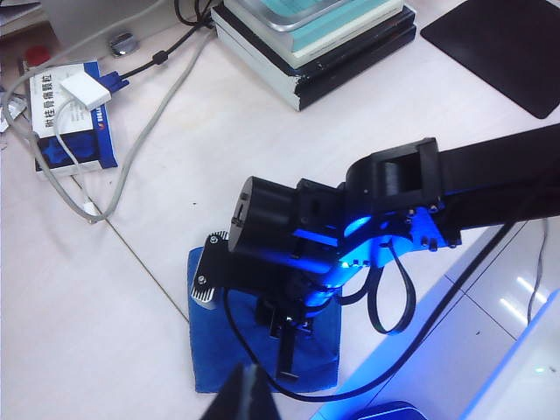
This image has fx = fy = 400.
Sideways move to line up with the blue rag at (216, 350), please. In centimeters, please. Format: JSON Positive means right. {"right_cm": -7.1}
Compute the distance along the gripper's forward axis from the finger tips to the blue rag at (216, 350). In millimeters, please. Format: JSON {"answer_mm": 244}
